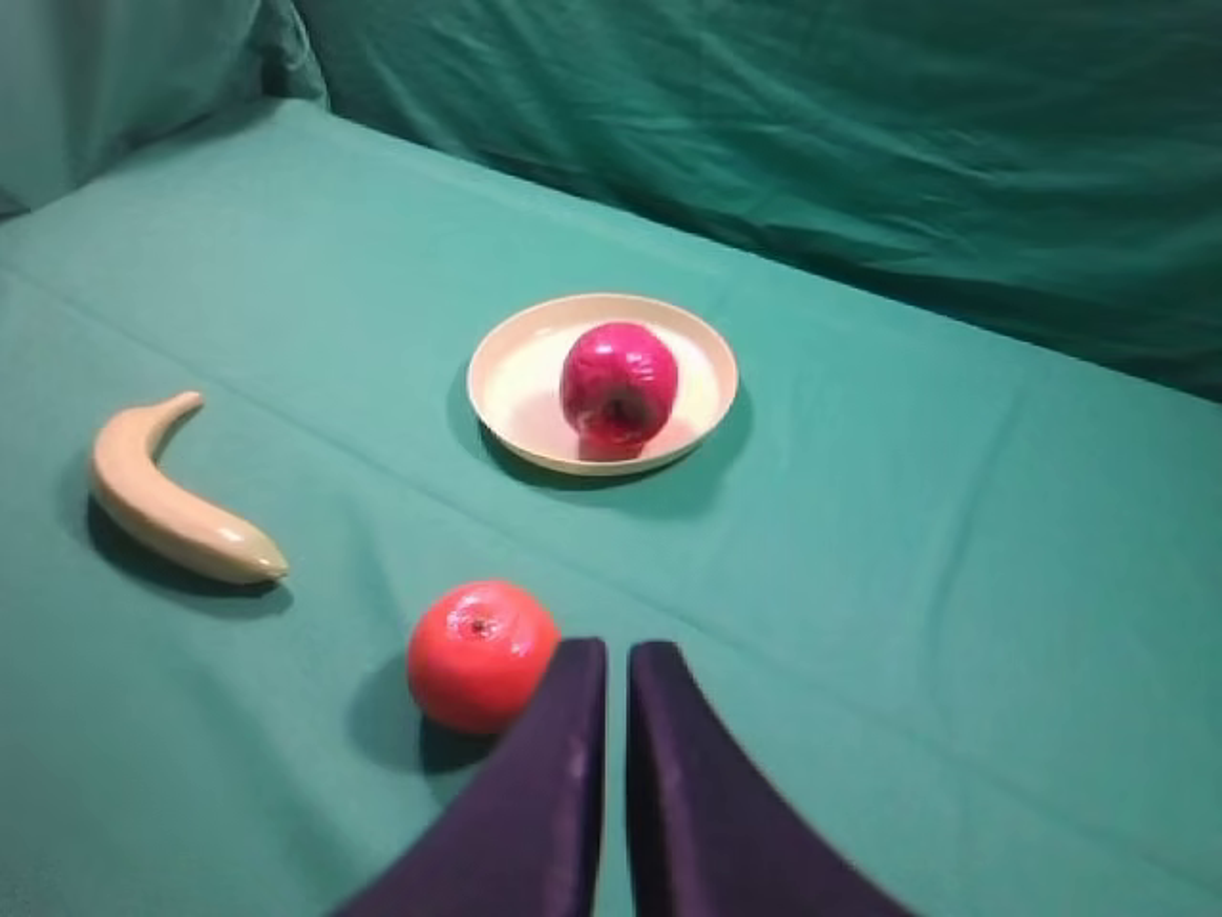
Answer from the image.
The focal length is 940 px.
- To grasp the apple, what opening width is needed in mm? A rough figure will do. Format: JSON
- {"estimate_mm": 73}
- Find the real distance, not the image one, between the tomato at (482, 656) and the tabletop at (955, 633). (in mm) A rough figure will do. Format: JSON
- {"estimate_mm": 256}
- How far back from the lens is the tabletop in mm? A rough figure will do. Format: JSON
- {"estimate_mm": 510}
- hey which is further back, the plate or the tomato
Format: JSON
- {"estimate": "plate"}
